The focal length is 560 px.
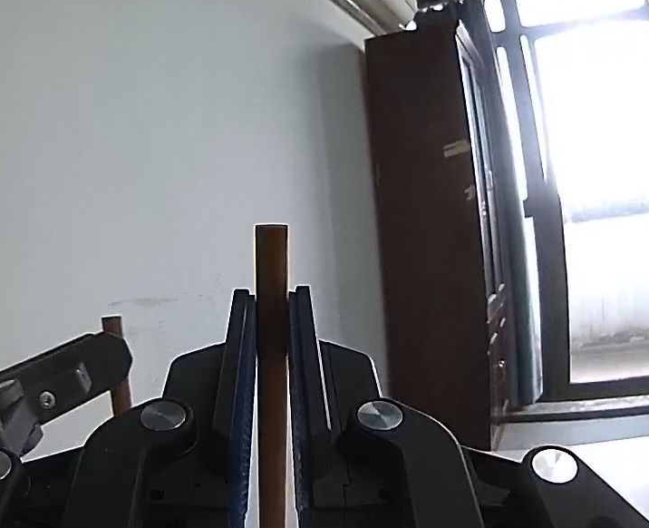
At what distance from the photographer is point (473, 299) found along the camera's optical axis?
220.2 cm

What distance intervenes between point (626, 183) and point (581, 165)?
0.298 metres

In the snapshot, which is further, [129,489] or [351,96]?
[351,96]

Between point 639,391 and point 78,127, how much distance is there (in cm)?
311.1

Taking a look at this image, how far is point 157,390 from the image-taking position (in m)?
1.119

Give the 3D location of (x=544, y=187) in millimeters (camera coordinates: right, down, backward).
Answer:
(1279, -409, -3043)

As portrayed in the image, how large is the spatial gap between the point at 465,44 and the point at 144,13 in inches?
62.25

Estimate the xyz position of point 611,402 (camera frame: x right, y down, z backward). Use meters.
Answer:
(1.606, 0.823, -2.782)

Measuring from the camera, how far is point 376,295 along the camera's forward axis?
2.296 meters

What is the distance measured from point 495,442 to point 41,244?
2153 mm

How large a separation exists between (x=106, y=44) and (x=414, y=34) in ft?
5.082

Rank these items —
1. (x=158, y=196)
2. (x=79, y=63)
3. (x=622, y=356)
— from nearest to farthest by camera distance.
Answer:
(x=79, y=63), (x=158, y=196), (x=622, y=356)

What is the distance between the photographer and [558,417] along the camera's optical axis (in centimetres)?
278.0

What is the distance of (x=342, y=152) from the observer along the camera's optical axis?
81.75 inches

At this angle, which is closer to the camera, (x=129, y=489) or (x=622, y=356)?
(x=129, y=489)

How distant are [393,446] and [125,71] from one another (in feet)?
3.788

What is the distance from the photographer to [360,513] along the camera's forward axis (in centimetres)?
7.8

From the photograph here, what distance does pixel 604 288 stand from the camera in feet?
9.805

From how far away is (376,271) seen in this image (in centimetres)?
231.9

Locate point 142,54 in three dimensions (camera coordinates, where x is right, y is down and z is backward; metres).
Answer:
(-0.396, -0.450, -1.111)

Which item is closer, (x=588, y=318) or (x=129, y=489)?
(x=129, y=489)

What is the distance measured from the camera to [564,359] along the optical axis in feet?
10.022

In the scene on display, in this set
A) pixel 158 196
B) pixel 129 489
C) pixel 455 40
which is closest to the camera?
pixel 129 489
